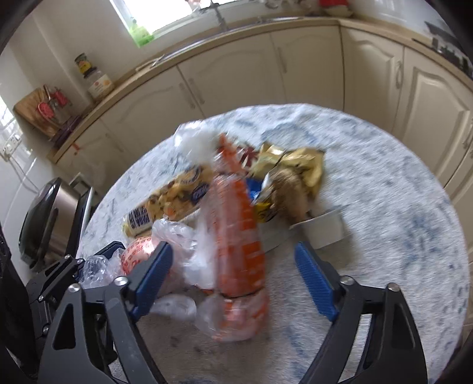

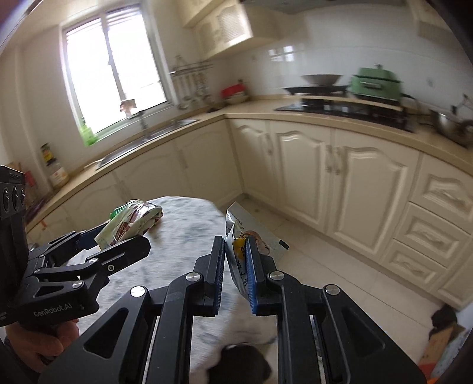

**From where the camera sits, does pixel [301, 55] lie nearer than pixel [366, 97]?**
No

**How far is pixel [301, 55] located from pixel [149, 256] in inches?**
59.3

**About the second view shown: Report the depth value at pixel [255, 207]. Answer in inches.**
59.4

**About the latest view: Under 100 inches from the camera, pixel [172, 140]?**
Yes

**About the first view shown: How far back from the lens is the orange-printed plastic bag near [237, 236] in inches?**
3.9

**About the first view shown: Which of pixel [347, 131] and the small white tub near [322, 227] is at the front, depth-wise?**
small white tub near [322, 227]

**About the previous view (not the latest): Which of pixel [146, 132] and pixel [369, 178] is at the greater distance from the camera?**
pixel [146, 132]

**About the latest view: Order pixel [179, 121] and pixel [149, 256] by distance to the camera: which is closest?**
pixel [149, 256]

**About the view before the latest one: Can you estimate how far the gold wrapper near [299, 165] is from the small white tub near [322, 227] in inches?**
2.1

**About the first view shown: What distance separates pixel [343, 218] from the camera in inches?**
5.3

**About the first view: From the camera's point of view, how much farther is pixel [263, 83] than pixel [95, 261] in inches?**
24.7

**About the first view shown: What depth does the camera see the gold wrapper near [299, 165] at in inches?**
5.7

